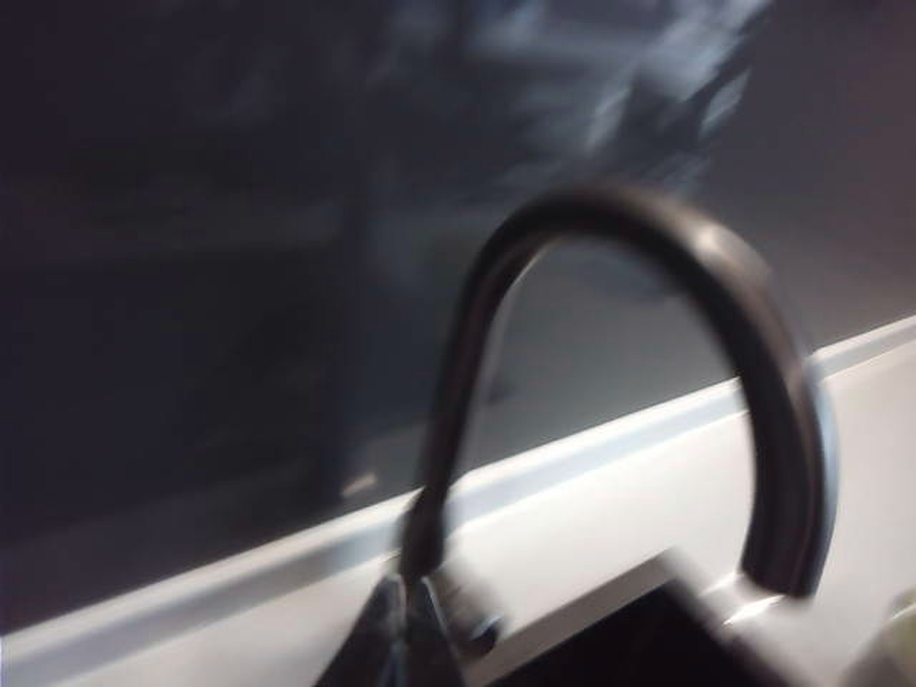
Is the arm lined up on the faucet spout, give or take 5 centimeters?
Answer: No.
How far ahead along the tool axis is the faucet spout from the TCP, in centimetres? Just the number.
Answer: 12.1
